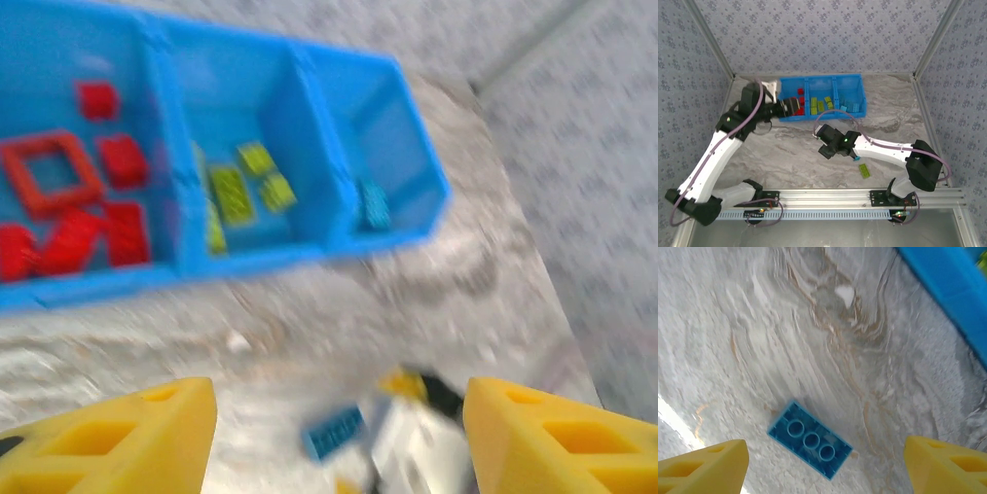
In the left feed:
The up/down move of the end effector in its own frame that lines it up with the light blue lego seen at (334, 433) is 27.0 centimeters down.
The camera sees the light blue lego seen at (334, 433) at a depth of 40.3 centimeters.
Measured left/right from the fingertips, the light blue lego seen at (334, 433) sits 0.3 centimeters to the left.
